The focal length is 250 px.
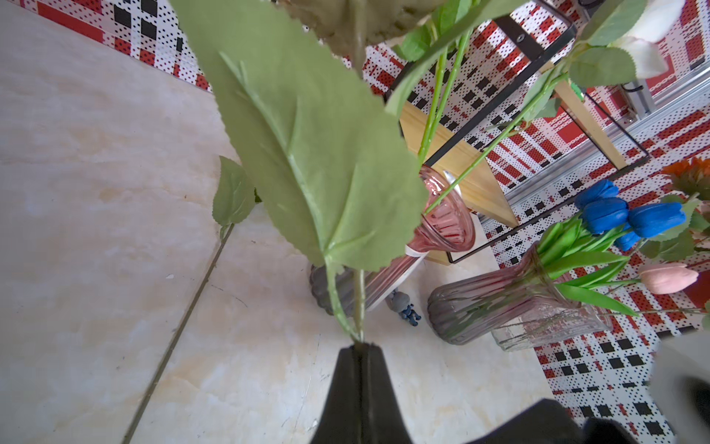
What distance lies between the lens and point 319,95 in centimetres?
6.6

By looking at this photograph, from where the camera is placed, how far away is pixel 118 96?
338 mm

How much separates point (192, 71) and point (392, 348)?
0.56m

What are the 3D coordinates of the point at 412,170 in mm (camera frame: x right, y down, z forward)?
(16, -13, 72)

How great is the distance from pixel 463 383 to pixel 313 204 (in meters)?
0.49

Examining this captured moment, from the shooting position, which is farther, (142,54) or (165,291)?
(142,54)

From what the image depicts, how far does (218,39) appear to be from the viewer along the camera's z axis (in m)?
0.06

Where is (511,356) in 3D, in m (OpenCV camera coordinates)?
(0.346, 0.292, 0.565)

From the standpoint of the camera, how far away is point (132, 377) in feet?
0.72

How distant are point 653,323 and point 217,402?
0.84 metres

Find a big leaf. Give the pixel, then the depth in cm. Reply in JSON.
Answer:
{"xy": [307, 154], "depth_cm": 7.4}

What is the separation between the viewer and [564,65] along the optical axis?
241mm

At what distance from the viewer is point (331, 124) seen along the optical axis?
70 mm

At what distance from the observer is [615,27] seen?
22.9 centimetres

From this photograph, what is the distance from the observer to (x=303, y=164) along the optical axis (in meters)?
0.07

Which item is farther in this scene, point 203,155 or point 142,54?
point 142,54

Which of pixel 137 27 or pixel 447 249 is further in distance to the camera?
pixel 137 27

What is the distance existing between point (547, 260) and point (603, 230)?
0.07m
